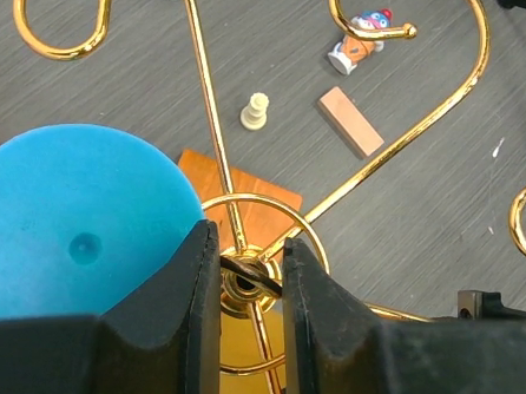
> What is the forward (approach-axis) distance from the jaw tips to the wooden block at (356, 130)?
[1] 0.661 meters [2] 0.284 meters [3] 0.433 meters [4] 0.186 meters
2
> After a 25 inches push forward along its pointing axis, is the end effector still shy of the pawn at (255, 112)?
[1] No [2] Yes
1
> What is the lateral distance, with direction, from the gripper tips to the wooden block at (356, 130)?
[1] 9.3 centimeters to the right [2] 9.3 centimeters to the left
1
